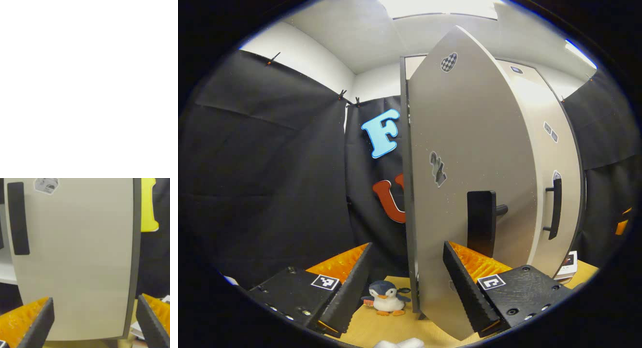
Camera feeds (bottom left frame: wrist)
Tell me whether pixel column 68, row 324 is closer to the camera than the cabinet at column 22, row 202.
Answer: No
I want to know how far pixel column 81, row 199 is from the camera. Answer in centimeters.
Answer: 32.2 cm
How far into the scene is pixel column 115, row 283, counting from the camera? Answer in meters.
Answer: 0.400 m
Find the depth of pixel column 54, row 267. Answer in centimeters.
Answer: 37.9 cm
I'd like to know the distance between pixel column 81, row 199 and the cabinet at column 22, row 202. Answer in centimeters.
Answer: 11.1 cm
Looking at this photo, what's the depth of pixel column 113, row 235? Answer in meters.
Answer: 0.350 m
